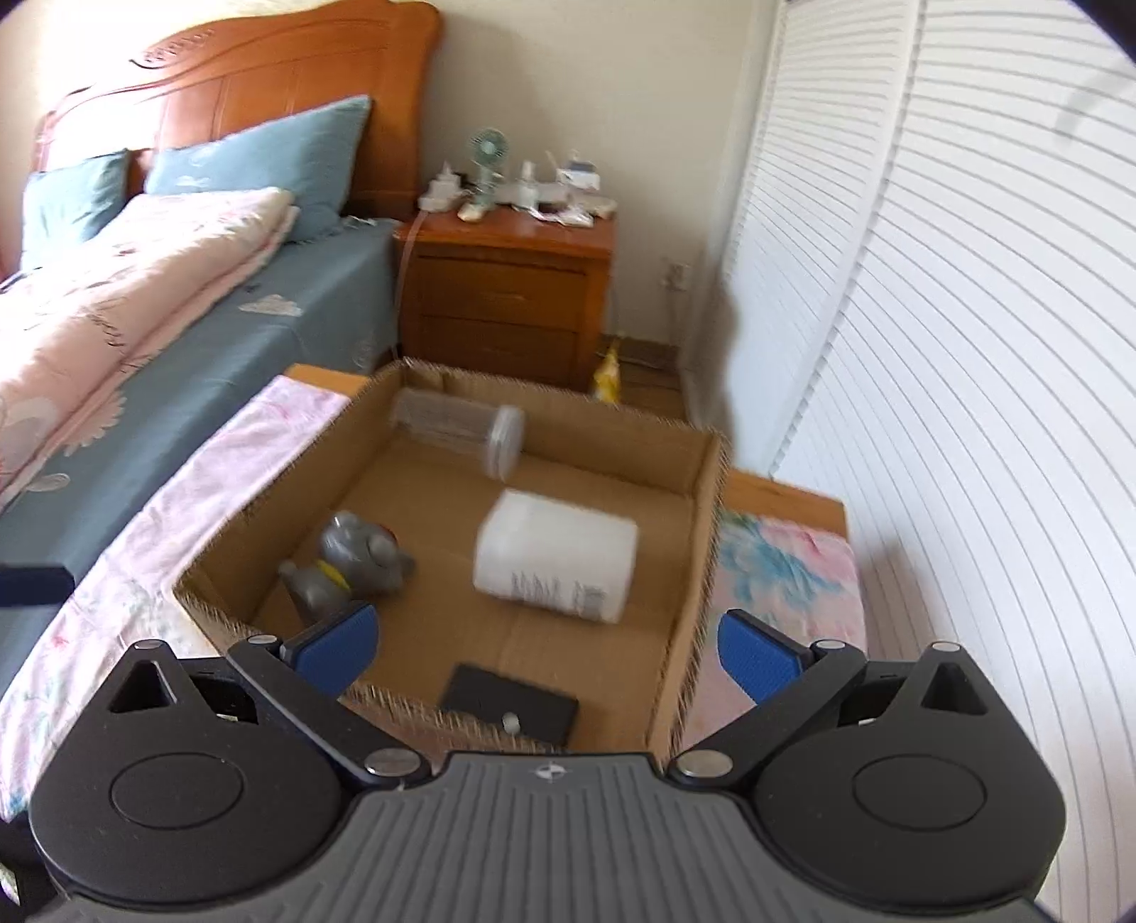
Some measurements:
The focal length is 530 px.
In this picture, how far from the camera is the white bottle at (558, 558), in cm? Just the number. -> 28.4
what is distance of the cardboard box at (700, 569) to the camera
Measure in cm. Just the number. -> 27.7
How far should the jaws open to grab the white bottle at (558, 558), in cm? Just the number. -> 8.7
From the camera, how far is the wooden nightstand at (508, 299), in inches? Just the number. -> 44.1
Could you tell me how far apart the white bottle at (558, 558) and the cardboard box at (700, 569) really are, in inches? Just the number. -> 3.0
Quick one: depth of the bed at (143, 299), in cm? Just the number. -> 62.5
